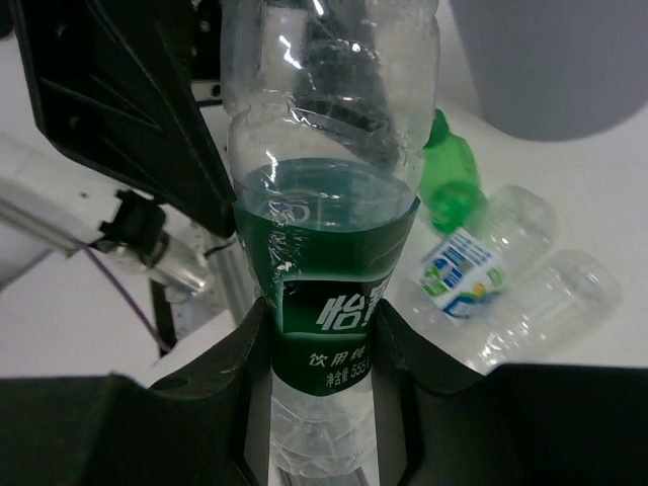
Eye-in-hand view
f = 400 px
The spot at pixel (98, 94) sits 14cm from the camera.
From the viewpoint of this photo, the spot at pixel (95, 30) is 13cm away.
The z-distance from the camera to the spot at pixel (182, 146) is 12cm.
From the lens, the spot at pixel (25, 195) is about 40cm away.
